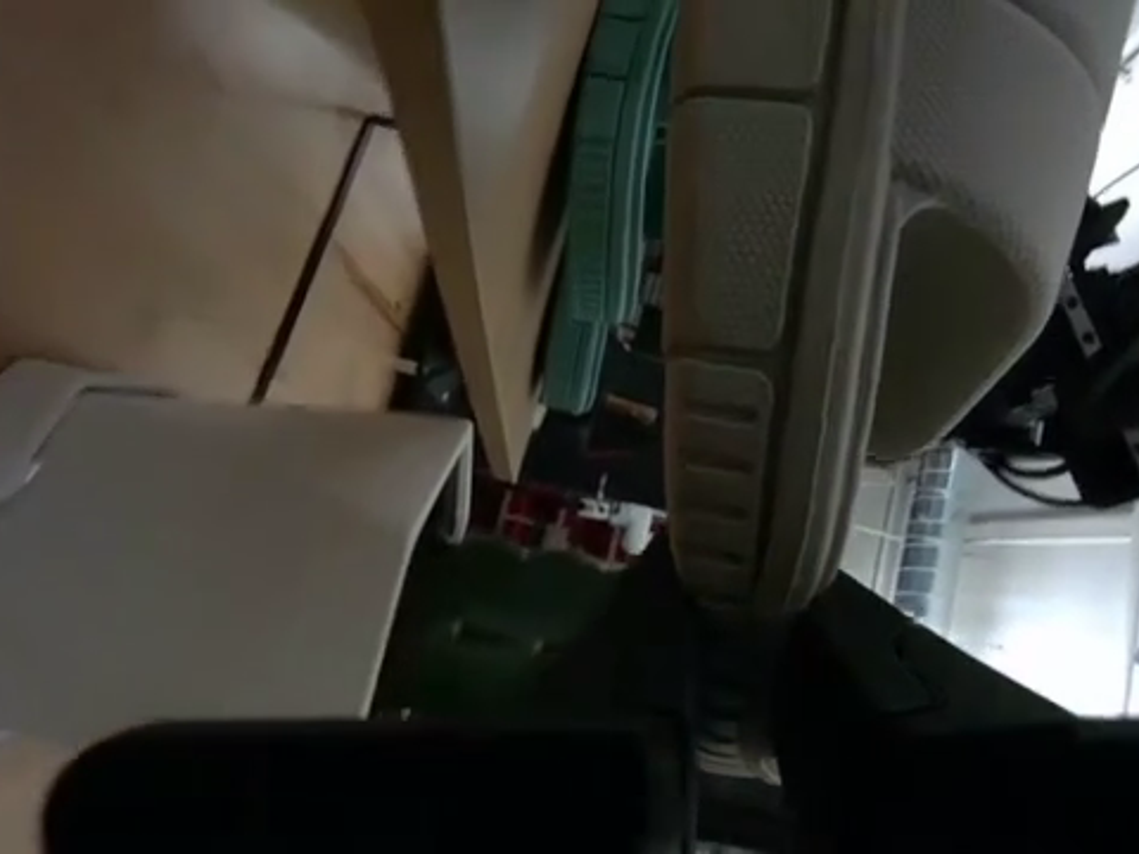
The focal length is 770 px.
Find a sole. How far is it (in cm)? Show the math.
Location: (786, 62)
Edges: (667, 300), (885, 312)
Size in pixels = sqrt((885 - 667)^2 + (312 - 300)^2) = 218 px
True size ≈ 2.0 cm
Distance = focal length * true size / size in pixels = 770 * 2.0 / 218 = 7.1 cm
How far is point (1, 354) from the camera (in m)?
0.243
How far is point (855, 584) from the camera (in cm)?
8.4
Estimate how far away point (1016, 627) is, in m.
3.565
